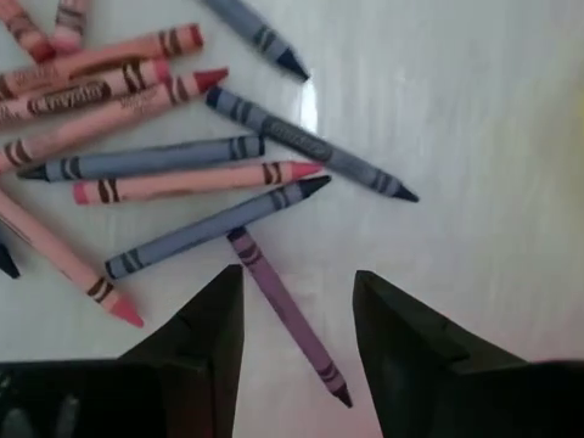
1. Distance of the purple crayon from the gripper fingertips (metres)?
roughly 0.033m
